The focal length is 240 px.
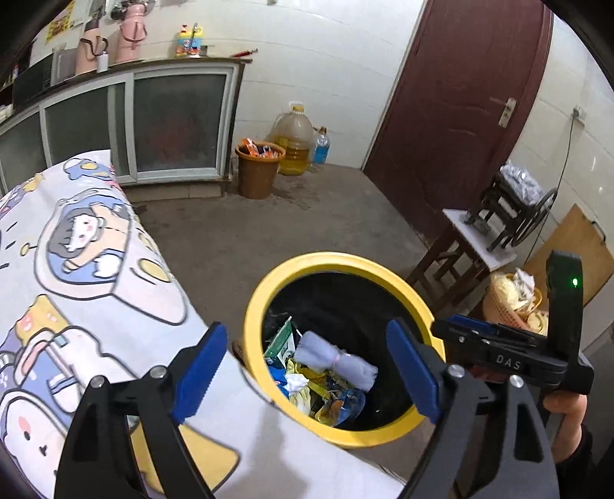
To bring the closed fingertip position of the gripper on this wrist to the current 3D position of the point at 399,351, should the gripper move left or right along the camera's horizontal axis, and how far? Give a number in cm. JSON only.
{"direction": "right", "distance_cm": 4.3}

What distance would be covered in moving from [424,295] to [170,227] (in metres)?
1.24

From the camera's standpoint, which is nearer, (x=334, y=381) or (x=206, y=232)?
(x=334, y=381)

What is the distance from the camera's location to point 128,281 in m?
0.19

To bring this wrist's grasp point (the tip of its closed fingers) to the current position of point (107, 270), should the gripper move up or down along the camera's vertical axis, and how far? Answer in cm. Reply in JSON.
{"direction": "up", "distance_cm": 2.5}

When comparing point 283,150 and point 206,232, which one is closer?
point 206,232

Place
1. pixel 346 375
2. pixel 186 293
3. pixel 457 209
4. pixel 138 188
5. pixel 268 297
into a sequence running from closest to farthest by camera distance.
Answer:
pixel 268 297 < pixel 346 375 < pixel 186 293 < pixel 138 188 < pixel 457 209

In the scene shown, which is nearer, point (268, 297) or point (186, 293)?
point (268, 297)

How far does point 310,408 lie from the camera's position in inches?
14.03

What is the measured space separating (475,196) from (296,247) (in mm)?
1004

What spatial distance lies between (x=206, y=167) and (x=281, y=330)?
1.01 meters

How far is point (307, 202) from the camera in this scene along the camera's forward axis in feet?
4.44

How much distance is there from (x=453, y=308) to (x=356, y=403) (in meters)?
1.00

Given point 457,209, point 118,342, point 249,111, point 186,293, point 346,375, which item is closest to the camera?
point 118,342

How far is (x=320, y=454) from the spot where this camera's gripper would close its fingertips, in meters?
0.11

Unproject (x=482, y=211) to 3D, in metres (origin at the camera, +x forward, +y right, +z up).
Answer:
(0.852, 0.815, 0.230)

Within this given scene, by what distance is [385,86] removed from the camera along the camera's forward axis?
138.8 cm

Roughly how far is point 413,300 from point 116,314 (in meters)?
0.38

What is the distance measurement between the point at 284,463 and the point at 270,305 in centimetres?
20.1

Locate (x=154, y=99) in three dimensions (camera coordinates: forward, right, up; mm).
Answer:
(677, -665, 704)

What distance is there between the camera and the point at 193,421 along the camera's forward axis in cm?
12.4

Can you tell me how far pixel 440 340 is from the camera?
0.932 ft

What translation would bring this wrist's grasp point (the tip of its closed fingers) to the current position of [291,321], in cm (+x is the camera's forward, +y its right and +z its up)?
(25.8, -2.7, -6.7)

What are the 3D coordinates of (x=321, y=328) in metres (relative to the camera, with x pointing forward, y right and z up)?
(0.447, 0.027, -0.131)

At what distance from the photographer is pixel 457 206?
1128 millimetres

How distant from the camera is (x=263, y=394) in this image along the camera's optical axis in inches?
6.69

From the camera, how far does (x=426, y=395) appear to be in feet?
0.22
